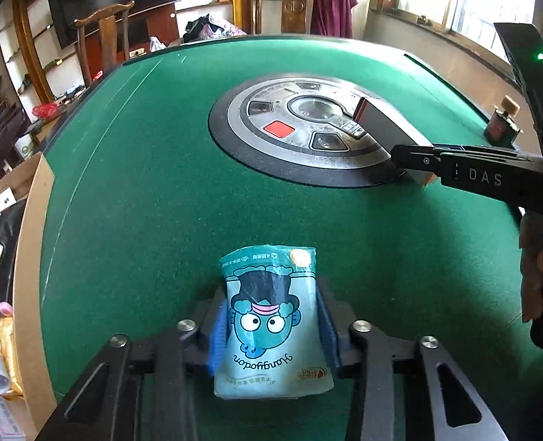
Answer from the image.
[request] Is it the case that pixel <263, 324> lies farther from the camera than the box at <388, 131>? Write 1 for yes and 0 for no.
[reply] 0
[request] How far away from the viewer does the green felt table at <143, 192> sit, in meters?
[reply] 0.170 meters.
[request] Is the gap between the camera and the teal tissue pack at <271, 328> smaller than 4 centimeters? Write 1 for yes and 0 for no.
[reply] 0
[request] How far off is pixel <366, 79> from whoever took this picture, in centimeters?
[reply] Somewhere near 30.6 centimeters.
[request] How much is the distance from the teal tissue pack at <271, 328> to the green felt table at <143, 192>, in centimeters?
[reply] Close to 14.8 centimeters.
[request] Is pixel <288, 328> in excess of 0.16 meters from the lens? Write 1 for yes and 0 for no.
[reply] 0
